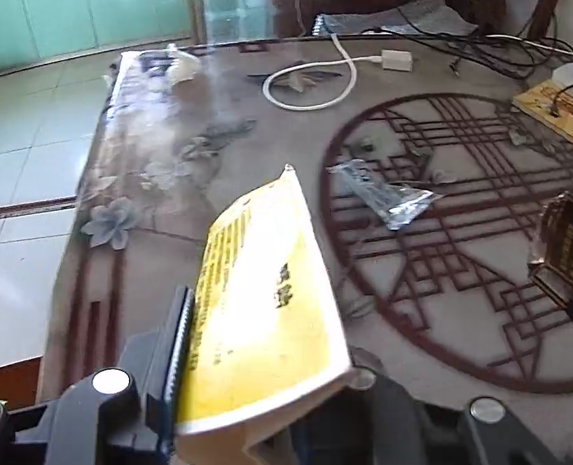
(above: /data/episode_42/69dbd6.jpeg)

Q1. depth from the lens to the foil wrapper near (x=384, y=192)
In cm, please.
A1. 39.3

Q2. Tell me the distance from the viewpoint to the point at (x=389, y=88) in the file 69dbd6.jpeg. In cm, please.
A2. 55.7

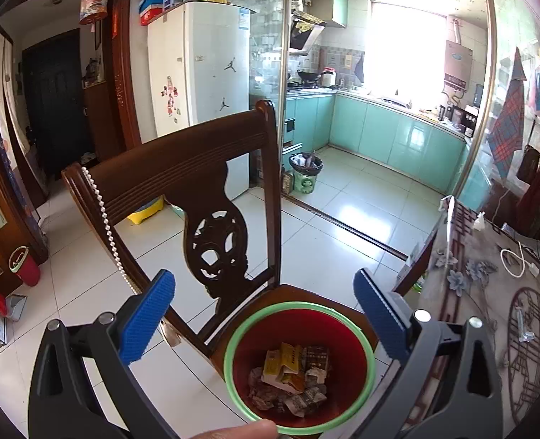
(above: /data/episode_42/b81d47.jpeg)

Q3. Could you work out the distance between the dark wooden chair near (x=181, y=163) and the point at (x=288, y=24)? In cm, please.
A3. 134.4

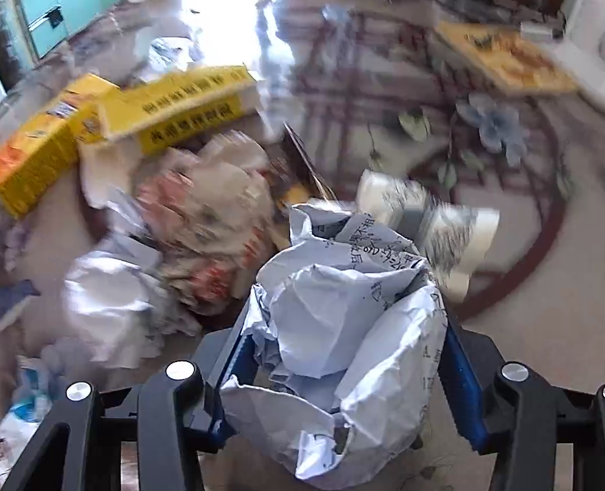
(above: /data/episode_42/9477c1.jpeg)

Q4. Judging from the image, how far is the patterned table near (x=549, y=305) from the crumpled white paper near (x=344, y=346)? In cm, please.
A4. 15.3

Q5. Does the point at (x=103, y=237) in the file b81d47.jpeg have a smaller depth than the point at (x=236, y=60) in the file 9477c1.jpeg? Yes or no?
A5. yes

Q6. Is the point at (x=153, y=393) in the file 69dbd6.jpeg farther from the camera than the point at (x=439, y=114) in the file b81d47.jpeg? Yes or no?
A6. no

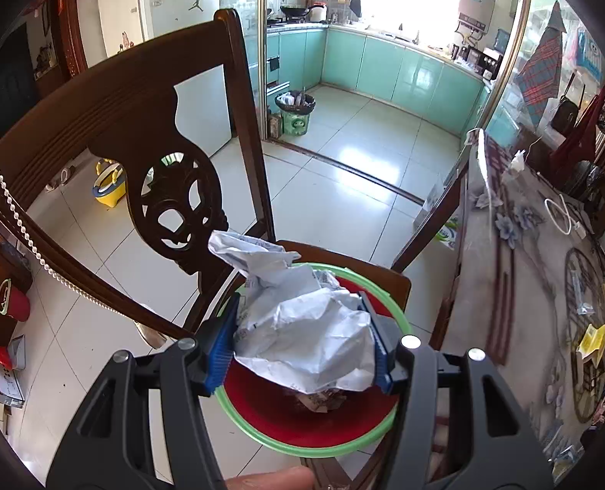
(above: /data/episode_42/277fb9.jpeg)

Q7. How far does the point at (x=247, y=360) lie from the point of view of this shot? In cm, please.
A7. 8.6

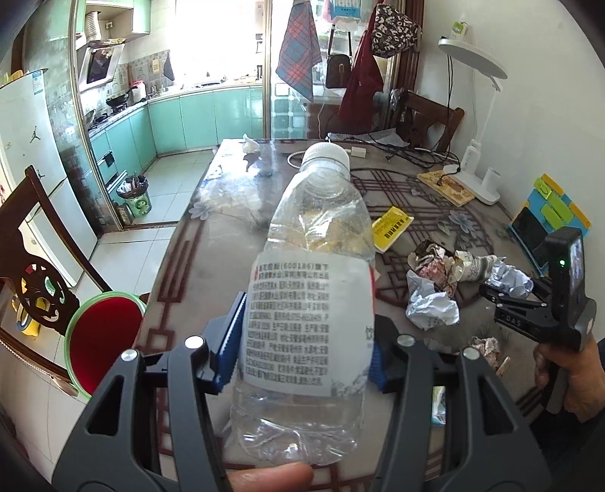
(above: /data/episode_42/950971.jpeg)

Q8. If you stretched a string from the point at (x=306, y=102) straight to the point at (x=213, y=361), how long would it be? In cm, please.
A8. 124.8

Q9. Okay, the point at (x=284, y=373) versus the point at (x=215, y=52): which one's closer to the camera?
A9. point at (x=284, y=373)

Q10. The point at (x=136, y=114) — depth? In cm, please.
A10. 175.2

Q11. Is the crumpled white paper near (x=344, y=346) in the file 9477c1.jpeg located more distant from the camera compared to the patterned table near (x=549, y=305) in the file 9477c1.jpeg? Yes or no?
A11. no

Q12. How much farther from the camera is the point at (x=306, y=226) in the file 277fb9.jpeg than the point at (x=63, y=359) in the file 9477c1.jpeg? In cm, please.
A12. 101.2

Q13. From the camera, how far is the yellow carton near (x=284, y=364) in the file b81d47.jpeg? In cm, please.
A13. 37.5

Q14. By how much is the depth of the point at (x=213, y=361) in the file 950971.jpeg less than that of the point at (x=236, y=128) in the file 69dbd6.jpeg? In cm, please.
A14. 41.9

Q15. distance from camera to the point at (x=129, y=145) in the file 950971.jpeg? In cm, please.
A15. 173.4

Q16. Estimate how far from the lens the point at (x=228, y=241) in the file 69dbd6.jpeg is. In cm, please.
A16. 13.2

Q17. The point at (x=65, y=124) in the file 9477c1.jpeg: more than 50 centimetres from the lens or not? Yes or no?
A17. no

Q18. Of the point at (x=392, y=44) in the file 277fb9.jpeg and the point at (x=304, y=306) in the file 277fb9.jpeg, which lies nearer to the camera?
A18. point at (x=304, y=306) in the file 277fb9.jpeg

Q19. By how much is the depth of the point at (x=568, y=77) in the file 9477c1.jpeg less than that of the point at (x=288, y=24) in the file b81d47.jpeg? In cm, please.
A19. 66.6

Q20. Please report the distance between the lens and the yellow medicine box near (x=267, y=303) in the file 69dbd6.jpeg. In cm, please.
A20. 9.5

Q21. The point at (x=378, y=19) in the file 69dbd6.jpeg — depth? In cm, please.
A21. 97.4

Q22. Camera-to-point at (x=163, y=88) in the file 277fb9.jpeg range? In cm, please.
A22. 20.9

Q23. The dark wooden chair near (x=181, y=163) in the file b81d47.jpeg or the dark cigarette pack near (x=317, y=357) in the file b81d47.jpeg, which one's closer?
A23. dark wooden chair

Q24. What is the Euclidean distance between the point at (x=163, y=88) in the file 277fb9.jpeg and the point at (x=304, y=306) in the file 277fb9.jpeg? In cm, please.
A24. 30.6

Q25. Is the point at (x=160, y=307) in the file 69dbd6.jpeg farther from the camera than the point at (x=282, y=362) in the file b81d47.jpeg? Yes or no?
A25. no

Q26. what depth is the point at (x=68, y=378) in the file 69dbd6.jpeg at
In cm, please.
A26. 27.7

